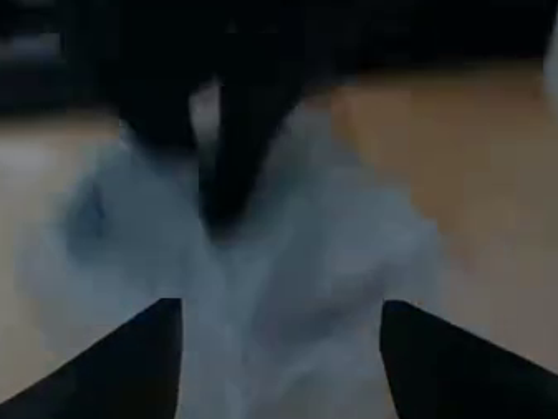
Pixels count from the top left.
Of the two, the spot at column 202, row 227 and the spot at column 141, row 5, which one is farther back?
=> The spot at column 202, row 227.
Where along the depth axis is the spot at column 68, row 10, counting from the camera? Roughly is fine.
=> 0.14 meters.
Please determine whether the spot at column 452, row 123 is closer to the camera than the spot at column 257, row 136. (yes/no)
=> No.
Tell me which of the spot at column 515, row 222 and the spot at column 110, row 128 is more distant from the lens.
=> The spot at column 110, row 128.
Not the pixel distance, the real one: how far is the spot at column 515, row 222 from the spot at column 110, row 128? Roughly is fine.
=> 0.26 meters.
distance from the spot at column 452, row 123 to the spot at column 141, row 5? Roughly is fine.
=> 0.25 meters.
